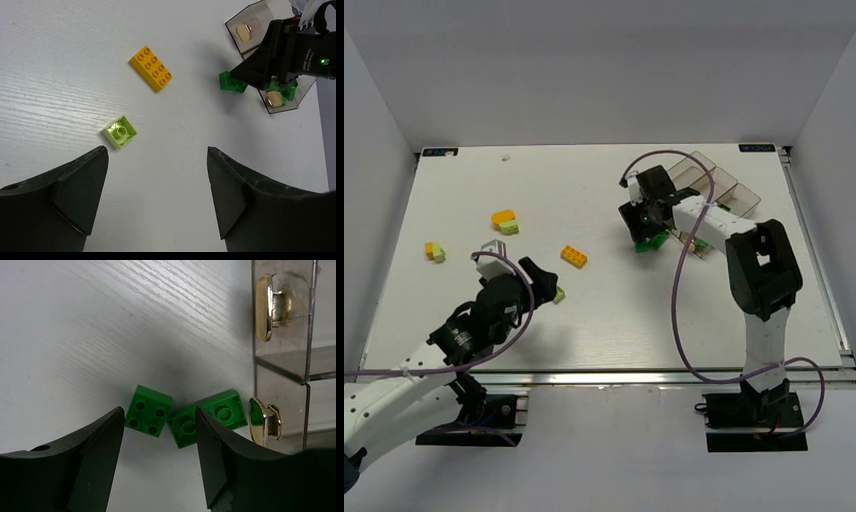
the orange-yellow brick near x=150, y=68 distance to camera: 0.307 m.
the surface at x=21, y=161 distance to camera: 0.222 m.
the surface at x=308, y=231 distance to camera: 0.049 m.
the pale lime brick near x=120, y=132 distance to camera: 0.273 m.
the surface at x=239, y=128 distance to camera: 0.425 m.
the surface at x=142, y=122 distance to camera: 0.307 m.
the surface at x=253, y=168/the surface at x=36, y=195 farther from lens: The surface at x=253, y=168.
the surface at x=32, y=8 depth: 0.250 m.
